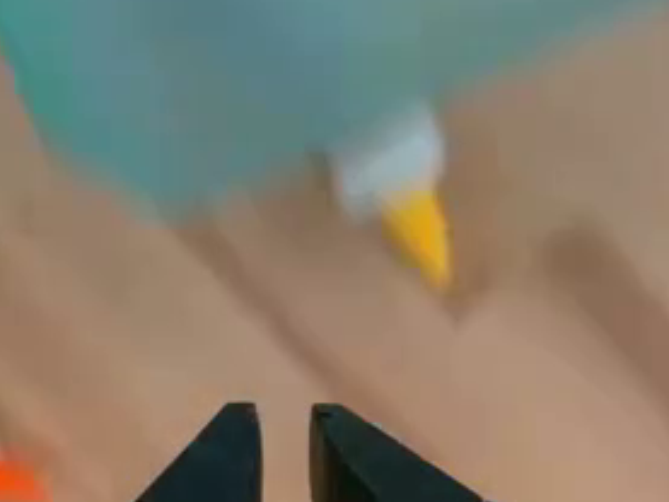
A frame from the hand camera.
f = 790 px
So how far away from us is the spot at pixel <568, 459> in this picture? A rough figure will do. 23 cm
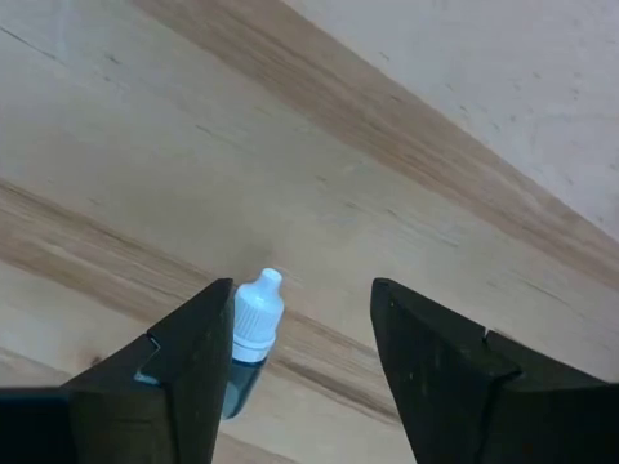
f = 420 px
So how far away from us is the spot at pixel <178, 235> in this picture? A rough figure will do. 12 cm
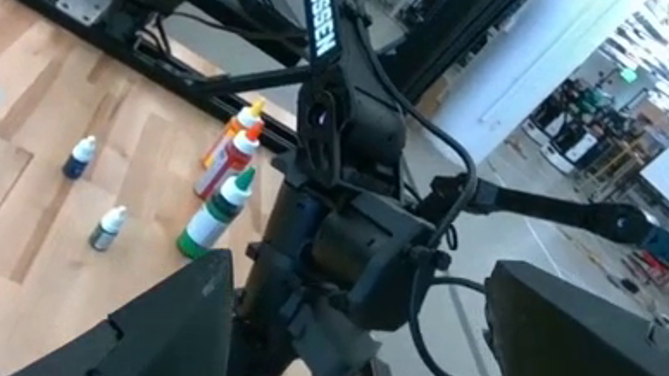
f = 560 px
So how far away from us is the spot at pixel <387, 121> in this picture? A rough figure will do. 37 cm
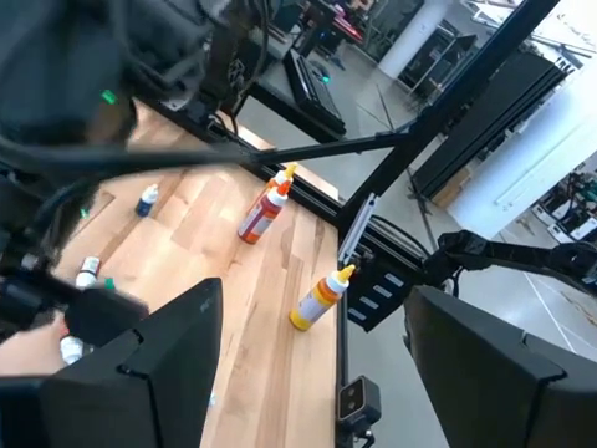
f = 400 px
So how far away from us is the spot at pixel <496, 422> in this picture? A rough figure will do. 7 cm
